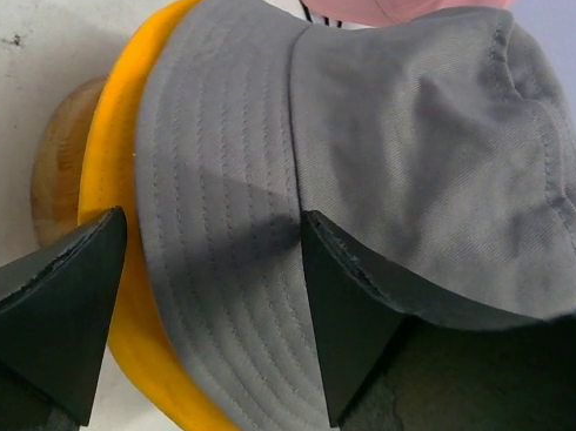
Input: Relative to my fingertips, how far to the side is the rounded wooden stand at (59, 165)?
(A) 83 mm to the right (B) 83 mm to the left
Output: (B)
Input: What is the projected distance from the fingertips to the rounded wooden stand at (59, 165) along the approach direction?
(A) 304 mm (B) 141 mm (C) 31 mm (D) 66 mm
Output: (D)
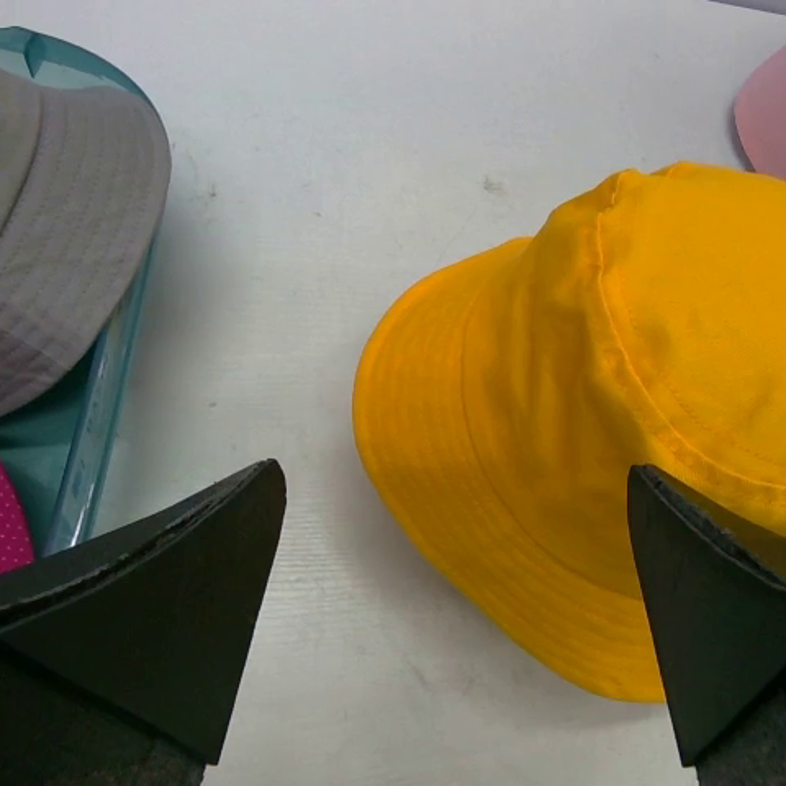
Input: Relative to my fingertips, how far to the side is the translucent teal tray at (115, 377)?
(A) 154 mm to the right (B) 154 mm to the left
Output: (B)
Input: What is the projected distance from the fingertips to the yellow bucket hat at (680, 393) along the approach direction?
(A) 33 mm (B) 52 mm
Output: (A)
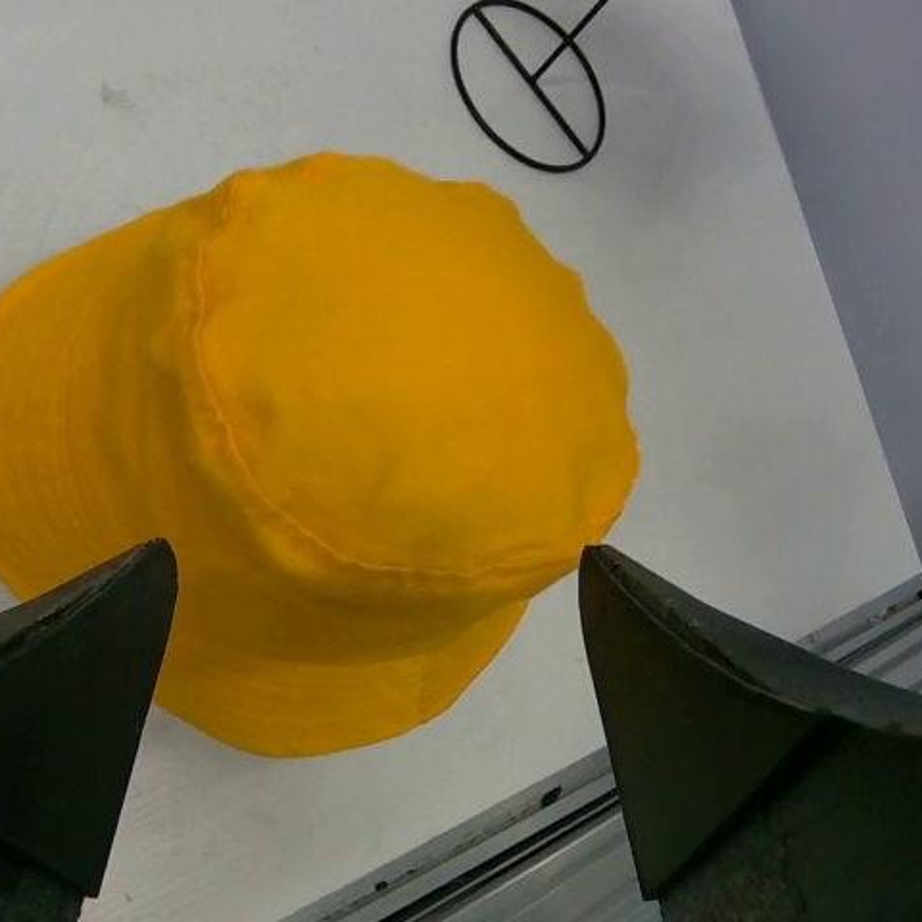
Input: Relative to my fingertips, how far to the side is the yellow hat at (315, 404)?
Output: 17 mm to the left
Input: What is the projected distance from the fingertips to the yellow hat at (315, 404) along the approach direction?
(A) 23 mm (B) 12 mm (C) 46 mm (D) 6 mm
Output: (C)
